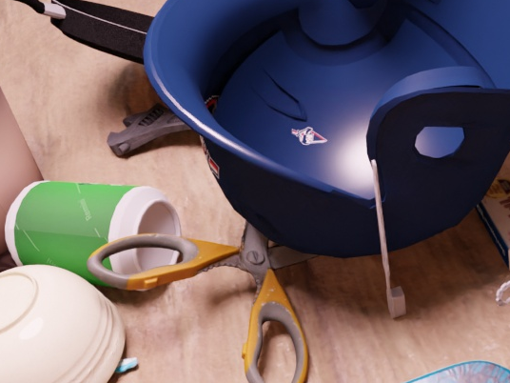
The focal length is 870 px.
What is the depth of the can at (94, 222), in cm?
75.8
